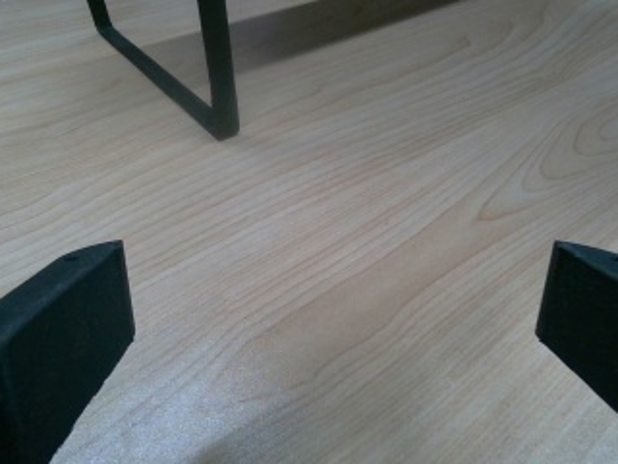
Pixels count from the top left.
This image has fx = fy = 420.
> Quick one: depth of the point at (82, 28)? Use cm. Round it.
about 39 centimeters
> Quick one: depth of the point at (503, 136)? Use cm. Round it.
about 26 centimeters
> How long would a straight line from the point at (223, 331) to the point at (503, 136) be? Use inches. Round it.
about 8 inches
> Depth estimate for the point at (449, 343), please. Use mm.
about 163 millimeters
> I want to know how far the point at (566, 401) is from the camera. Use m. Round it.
about 0.15 meters
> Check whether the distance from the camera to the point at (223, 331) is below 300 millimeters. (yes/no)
yes
